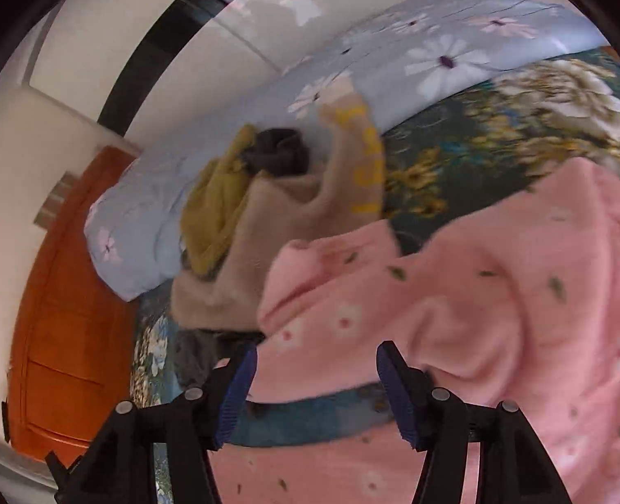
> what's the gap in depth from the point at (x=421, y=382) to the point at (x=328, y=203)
That's about 0.257m.
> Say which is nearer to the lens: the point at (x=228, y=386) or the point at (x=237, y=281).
The point at (x=228, y=386) sits closer.
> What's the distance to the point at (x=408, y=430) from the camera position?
The depth is 0.063m.
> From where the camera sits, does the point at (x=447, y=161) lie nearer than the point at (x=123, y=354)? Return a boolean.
true
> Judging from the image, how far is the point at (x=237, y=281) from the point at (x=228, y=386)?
roughly 0.245m
